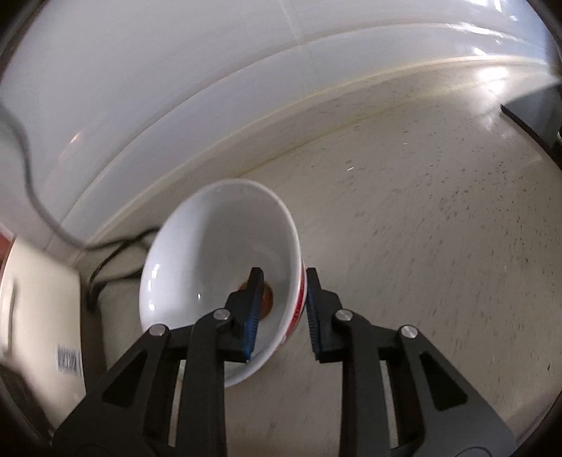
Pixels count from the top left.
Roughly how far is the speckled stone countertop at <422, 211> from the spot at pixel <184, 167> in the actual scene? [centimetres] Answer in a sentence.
The distance is about 20.9 cm.
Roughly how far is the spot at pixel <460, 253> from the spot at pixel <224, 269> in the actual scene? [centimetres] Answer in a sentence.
The distance is about 15.8 cm.
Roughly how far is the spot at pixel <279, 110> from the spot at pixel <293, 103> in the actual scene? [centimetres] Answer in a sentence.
The distance is about 1.5 cm.
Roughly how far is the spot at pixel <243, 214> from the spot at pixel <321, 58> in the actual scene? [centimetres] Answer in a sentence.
The distance is about 15.2 cm.
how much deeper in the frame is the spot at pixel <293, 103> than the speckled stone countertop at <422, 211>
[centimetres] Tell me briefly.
5.3 cm.
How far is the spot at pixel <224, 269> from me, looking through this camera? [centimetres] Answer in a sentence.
Its depth is about 14.2 cm.
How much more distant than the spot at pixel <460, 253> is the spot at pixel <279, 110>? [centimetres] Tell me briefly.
By about 8.0 cm.
